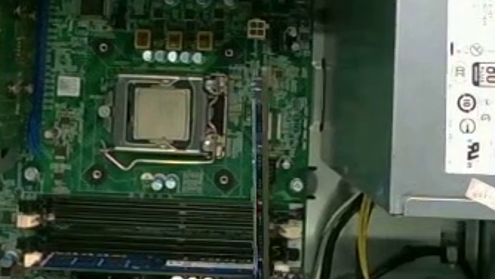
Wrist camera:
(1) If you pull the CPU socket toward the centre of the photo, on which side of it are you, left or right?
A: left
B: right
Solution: B
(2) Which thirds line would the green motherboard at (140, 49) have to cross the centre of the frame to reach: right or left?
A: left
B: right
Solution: B
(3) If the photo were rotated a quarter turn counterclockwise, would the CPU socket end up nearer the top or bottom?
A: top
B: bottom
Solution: B
